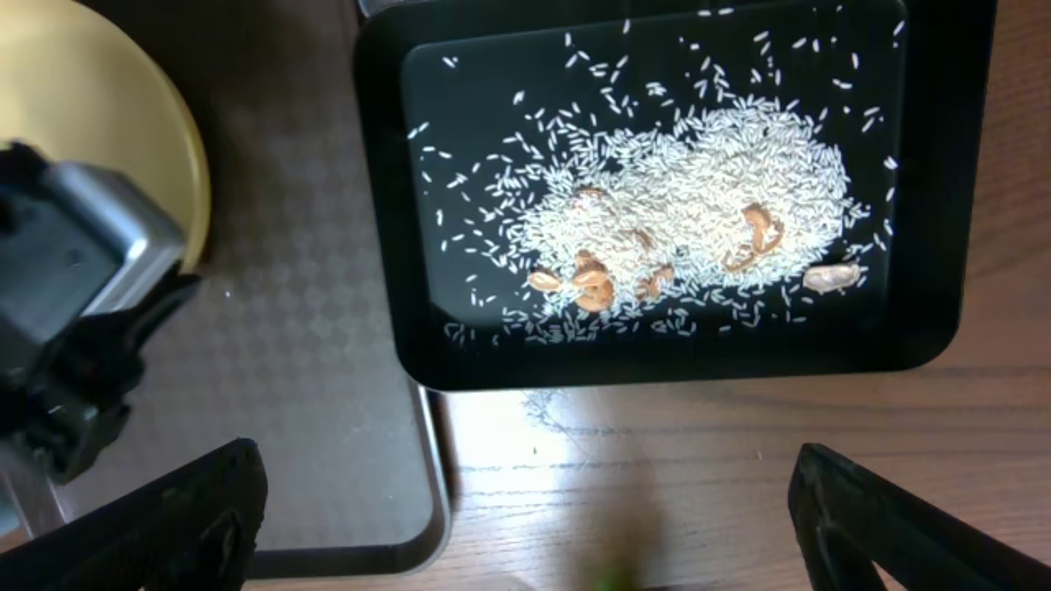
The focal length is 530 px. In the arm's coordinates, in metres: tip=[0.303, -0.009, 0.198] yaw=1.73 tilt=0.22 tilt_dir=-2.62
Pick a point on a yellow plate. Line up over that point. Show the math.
Yellow plate: at (92, 105)
Where the gripper would land: (552, 275)
Error right in the image: about -0.254 m
Error up in the image: about 0.092 m
Image right, in the arm's axes = (cos(yaw), sin(yaw)) = (cos(1.73), sin(1.73)) = (-0.159, 0.987)
Image up, in the arm's axes = (-sin(yaw), cos(yaw)) = (-0.987, -0.159)
Move = error right * image right + error up * image up = -0.254 * (-0.159, 0.987) + 0.092 * (-0.987, -0.159) = (-0.050, -0.265) m
New position = tip + move = (0.303, -0.009) + (-0.050, -0.265) = (0.253, -0.274) m
Distance to move = sqrt((-0.050)^2 + (-0.265)^2) = 0.270 m
Already lined up (within 0.02 m)? 0.270 >= 0.02, so no
